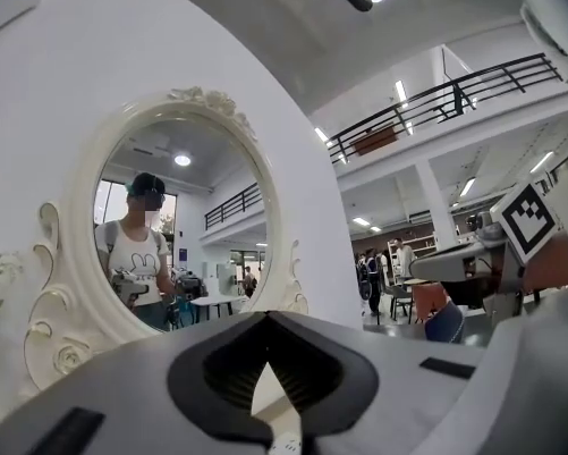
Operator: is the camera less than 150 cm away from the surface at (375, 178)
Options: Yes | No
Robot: No
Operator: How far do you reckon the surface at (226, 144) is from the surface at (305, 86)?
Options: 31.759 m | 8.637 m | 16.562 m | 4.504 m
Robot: 4.504 m
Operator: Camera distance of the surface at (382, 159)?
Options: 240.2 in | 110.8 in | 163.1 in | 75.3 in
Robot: 110.8 in
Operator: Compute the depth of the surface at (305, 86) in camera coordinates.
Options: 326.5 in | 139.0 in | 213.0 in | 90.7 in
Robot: 139.0 in
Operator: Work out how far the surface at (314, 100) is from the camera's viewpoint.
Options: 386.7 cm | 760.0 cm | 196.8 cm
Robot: 386.7 cm
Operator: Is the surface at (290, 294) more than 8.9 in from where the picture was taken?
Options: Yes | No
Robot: Yes
